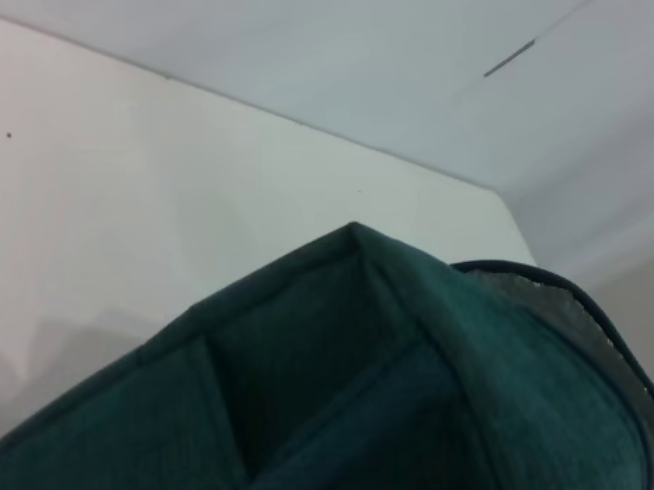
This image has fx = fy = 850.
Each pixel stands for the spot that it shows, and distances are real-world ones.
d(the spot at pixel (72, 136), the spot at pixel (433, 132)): 0.358 meters
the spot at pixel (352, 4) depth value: 0.494 meters
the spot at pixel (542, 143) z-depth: 0.809 meters
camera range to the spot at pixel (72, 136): 0.405 meters
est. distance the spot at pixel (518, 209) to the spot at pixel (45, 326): 0.716 meters
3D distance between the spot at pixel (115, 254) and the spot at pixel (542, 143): 0.527 meters
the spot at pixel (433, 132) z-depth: 0.695 meters
